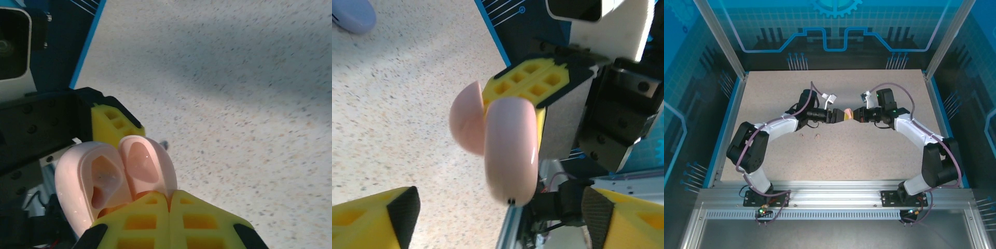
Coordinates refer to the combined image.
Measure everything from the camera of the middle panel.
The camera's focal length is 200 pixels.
Q1. Tool tip moves 400 mm along its heading. Still short of the light purple rounded case at (353, 15) afterwards?
A1. No

Q2. Can you confirm the light purple rounded case at (353, 15) lies to the right of the end effector?
A2. No

